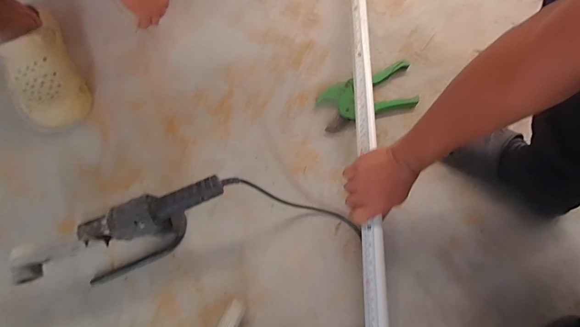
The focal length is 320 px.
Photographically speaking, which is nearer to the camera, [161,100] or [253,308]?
[253,308]

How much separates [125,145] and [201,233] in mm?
223

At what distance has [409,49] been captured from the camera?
68.6 cm

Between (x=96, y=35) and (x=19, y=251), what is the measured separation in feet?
1.455

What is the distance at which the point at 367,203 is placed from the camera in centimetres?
48.7

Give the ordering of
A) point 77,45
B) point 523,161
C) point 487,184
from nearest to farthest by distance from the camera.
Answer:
point 523,161 < point 487,184 < point 77,45

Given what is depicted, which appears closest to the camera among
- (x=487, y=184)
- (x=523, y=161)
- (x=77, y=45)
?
(x=523, y=161)

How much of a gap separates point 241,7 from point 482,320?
0.763 metres

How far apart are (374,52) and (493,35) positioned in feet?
0.839

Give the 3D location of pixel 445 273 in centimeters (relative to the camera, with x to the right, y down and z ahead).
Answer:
(26.5, 18.7, 55.2)

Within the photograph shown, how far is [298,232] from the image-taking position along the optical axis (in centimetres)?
57.4

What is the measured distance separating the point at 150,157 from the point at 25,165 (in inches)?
9.62

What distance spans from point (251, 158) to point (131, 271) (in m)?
0.289

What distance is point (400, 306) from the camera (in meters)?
0.521

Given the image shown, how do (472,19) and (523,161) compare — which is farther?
(472,19)

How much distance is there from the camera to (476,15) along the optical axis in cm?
71.2

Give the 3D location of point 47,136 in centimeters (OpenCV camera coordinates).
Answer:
(-45.9, -5.2, 61.5)

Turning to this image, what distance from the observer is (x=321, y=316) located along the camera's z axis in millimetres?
536

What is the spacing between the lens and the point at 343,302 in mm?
549

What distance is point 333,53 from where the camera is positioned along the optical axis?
0.668 metres

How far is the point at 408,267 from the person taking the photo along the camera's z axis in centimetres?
54.8

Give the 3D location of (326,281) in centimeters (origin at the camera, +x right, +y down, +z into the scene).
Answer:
(6.2, 20.2, 55.5)
